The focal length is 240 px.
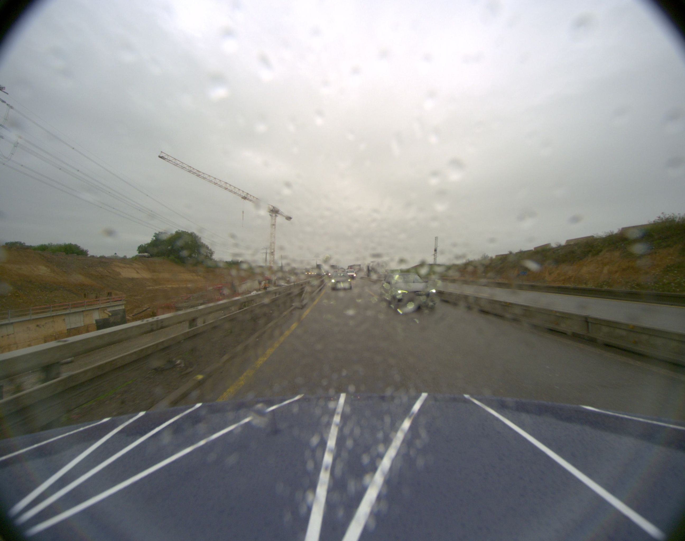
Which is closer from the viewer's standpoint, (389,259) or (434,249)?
(389,259)

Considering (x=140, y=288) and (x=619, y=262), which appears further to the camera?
(x=140, y=288)

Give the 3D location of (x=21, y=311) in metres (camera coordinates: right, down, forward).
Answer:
(-40.02, 4.79, 29.85)

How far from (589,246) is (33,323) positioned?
59378mm

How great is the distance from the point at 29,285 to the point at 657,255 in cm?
6647

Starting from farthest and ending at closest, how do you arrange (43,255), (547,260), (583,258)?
1. (43,255)
2. (547,260)
3. (583,258)

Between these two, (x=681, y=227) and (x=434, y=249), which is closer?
(x=681, y=227)

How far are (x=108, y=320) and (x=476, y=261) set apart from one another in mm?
59705

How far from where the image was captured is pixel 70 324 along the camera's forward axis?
32833mm

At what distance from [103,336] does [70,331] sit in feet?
13.4

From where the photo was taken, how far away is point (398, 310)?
9.87 meters

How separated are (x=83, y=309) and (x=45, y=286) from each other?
26.0ft

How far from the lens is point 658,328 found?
622 centimetres

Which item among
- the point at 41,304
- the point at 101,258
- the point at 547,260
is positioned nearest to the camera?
the point at 547,260

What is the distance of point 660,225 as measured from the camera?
15.7 meters

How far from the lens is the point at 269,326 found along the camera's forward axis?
7128 millimetres

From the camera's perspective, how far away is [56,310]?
33324mm

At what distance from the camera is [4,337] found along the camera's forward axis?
26453 millimetres

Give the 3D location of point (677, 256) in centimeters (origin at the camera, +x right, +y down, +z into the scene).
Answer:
(1906, -93, 1373)

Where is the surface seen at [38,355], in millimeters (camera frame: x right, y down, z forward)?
(-36810, 9954, 29030)

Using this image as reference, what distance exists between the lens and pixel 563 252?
2440 centimetres

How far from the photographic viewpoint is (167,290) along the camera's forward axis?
2810 inches

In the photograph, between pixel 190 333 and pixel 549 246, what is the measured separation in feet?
126
